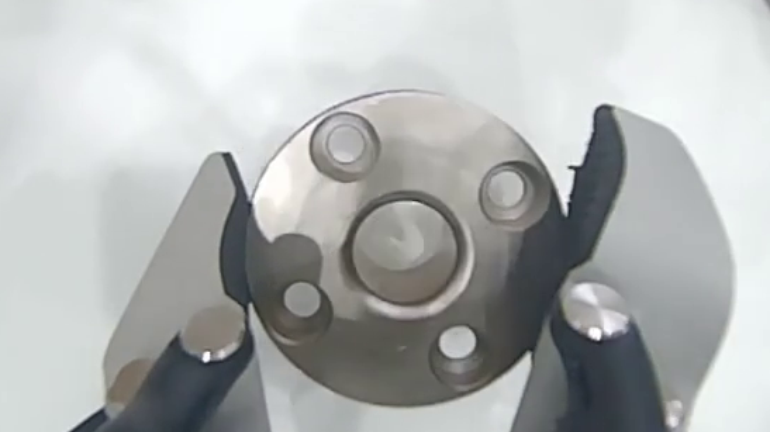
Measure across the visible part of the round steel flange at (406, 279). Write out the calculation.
Physical span ≈ 5.2 cm
Endpoints: (406, 92), (406, 405)
Apparent span = 405 − 92 = 313 px
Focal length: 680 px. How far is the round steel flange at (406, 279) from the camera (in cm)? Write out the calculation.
Depth = focal length × physical span / apparent span = 680 × 5.2 / 313 = 11.3 cm
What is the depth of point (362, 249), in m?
0.110
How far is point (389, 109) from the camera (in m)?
0.110
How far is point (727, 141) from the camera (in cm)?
15.5
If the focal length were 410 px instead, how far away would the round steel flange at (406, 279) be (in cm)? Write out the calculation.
Depth = focal length × physical span / apparent span = 410 × 5.2 / 313 = 6.8 cm
